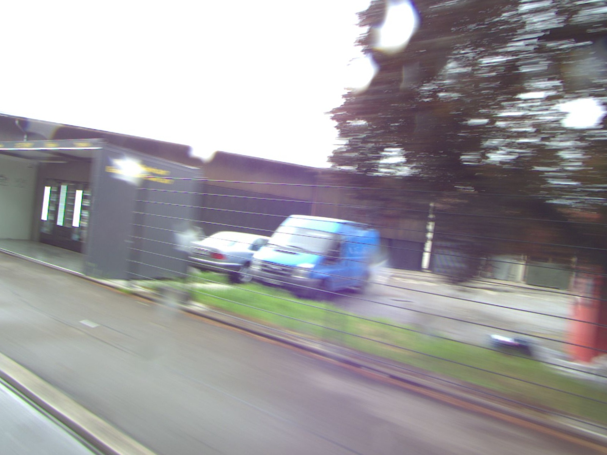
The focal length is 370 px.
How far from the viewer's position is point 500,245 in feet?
13.5

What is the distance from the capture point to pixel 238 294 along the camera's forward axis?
7.54 meters

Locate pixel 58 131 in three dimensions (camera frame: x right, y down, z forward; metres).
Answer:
(-14.77, -5.59, 22.83)

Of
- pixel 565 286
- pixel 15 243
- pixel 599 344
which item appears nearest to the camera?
pixel 599 344

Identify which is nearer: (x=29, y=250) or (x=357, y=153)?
(x=357, y=153)

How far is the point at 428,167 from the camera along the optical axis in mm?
4619

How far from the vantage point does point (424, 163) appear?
15.6ft

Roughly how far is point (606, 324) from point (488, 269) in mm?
3600

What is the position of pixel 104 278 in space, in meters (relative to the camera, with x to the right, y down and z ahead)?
(-3.88, 0.96, 7.32)

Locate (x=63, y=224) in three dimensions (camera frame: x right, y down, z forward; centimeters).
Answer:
(-786, -10, 1230)

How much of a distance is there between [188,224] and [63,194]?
450cm

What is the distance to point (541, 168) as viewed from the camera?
16.7 ft

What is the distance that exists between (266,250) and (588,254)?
701cm

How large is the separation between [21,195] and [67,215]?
4.70 feet

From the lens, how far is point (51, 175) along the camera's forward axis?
11.0 meters

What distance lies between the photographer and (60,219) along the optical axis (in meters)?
12.1

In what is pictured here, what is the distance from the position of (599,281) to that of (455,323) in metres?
4.86

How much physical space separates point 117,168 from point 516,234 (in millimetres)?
6910

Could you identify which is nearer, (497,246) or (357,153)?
(497,246)

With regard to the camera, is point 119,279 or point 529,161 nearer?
point 529,161

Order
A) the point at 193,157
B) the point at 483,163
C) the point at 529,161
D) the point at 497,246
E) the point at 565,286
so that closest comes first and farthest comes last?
the point at 497,246 → the point at 529,161 → the point at 483,163 → the point at 193,157 → the point at 565,286

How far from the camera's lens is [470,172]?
229 inches

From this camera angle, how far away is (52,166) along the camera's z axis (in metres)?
11.0
